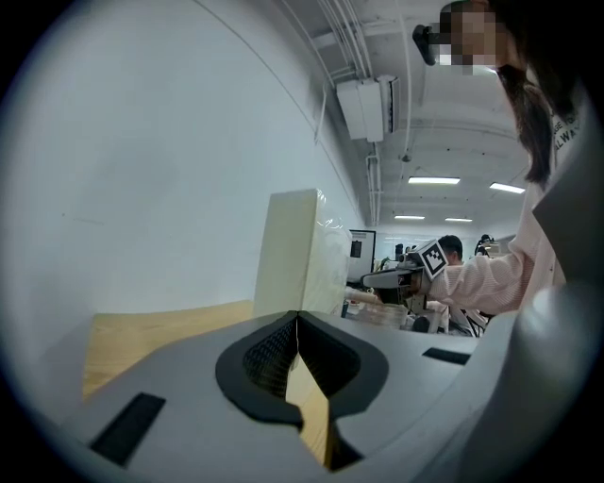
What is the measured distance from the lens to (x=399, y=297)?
25.8cm

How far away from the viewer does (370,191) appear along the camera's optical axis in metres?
3.133

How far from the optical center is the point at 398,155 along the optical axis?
2563mm

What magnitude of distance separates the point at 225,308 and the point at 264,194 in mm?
569

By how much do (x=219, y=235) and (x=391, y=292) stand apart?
0.589 m

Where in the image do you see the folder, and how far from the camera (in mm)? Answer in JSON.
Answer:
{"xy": [293, 250], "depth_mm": 131}

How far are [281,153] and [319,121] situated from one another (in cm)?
79.1

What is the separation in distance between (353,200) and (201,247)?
289.9cm

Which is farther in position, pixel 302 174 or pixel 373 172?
pixel 373 172

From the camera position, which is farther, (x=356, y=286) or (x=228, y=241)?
(x=356, y=286)

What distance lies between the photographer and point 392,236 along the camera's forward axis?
4.594 metres

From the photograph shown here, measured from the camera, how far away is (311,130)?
1.066 m

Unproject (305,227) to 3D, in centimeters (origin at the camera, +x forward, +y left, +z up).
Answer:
(13.2, -0.4, 1.3)

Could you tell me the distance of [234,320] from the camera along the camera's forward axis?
1.439ft

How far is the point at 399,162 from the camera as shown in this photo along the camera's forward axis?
2790 millimetres

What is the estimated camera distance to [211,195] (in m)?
0.470

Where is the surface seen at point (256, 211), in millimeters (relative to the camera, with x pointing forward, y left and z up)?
(674, 219, 149)

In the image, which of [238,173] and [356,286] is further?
[356,286]
